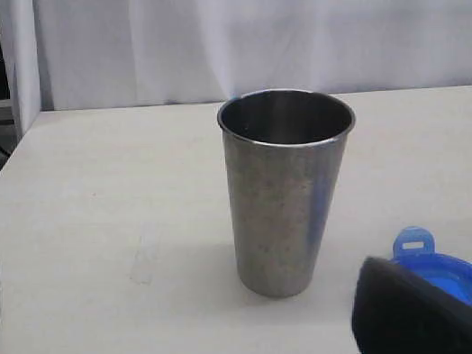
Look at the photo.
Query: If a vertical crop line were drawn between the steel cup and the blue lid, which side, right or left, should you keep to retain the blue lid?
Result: right
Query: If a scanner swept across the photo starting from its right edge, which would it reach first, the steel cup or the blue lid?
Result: the blue lid
